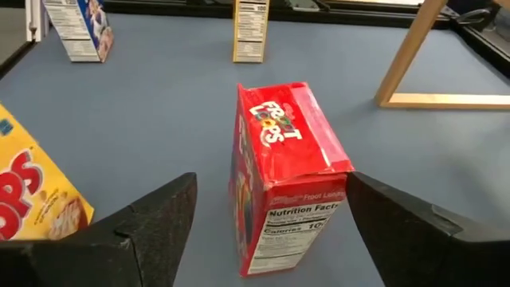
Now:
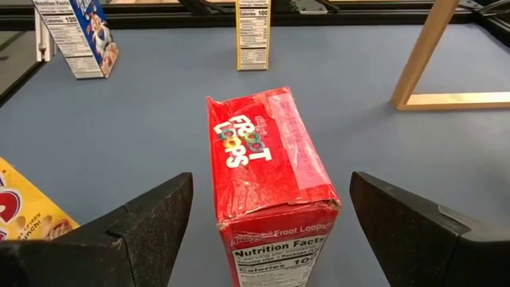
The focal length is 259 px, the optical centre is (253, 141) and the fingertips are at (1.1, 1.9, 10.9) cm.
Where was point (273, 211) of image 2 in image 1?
[306, 179]
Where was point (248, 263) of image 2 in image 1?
[275, 223]
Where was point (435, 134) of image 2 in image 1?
[412, 130]
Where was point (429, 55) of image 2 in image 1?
[413, 57]
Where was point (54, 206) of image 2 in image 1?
[69, 183]
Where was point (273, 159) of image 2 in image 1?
[303, 138]
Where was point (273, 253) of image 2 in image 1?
[297, 216]
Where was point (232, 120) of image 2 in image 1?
[264, 105]
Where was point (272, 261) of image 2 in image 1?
[293, 223]
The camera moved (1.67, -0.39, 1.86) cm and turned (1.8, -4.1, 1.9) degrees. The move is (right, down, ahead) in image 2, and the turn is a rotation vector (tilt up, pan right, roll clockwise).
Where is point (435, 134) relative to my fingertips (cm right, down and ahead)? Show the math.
In image 1: (412, 130)
Lens distortion: small
With the camera's turn undone = (412, 130) rotated by (-1.8, 4.1, -1.9) degrees = (438, 132)
Disparity in x = 438 − 435 = 3 px, too small to triangulate
Depth by eye ≈ 28.2 cm
Right of the camera ≈ 20.1 cm
Down from the camera ≈ -0.8 cm
Offset = (right, down, depth) − fingertips = (20.1, -0.8, 28.2) − (1.1, 1.9, 10.9) = (19.0, -2.7, 17.3) cm
Between the fingers? no
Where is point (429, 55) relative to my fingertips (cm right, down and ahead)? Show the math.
In image 1: (413, 57)
Lens distortion: small
With the camera's turn undone = (413, 57) rotated by (-1.8, 4.1, -1.9) degrees = (435, 56)
Disparity in x = 435 − 429 = 6 px, too small to triangulate
Depth by eye ≈ 26.0 cm
Right of the camera ≈ 18.0 cm
Down from the camera ≈ -8.8 cm
Offset = (right, down, depth) − fingertips = (18.0, -8.8, 26.0) − (1.1, 1.9, 10.9) = (16.9, -10.7, 15.1) cm
Between the fingers? no
